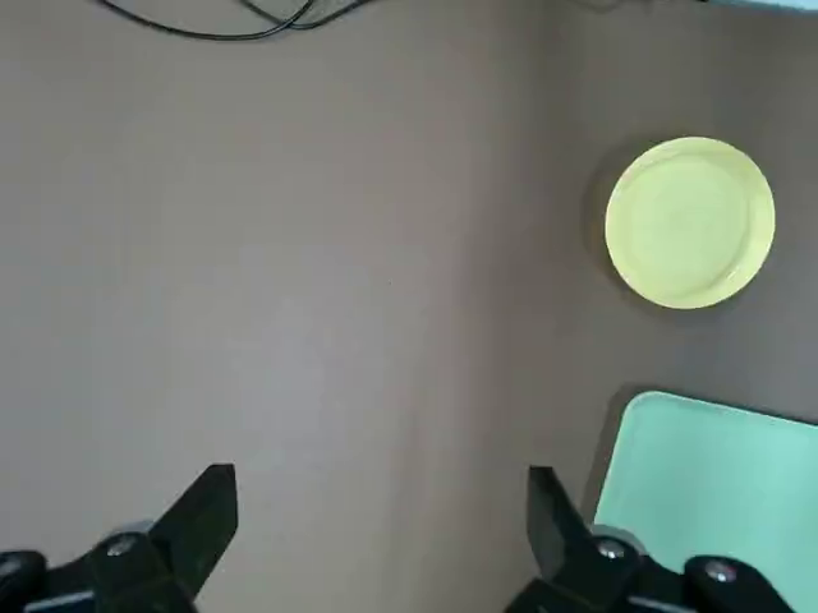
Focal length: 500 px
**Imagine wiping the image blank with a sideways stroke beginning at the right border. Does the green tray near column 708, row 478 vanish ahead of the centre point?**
Yes.

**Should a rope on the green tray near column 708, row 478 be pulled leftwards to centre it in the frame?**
Yes.

